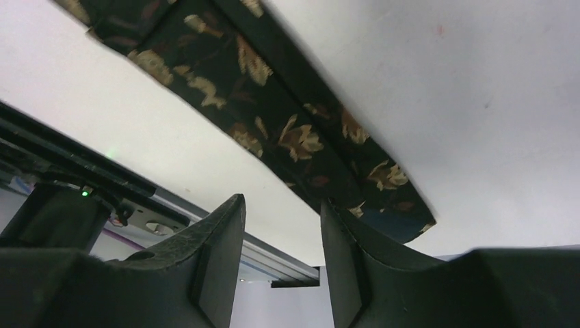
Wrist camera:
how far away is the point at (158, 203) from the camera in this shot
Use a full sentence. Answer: From the lens, the point at (158, 203) is about 0.289 meters away.
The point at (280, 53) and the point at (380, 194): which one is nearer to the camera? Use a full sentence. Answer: Of the point at (280, 53) and the point at (380, 194), the lower depth value goes to the point at (280, 53).
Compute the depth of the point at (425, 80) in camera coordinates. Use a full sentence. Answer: From the lens, the point at (425, 80) is about 0.124 meters away.
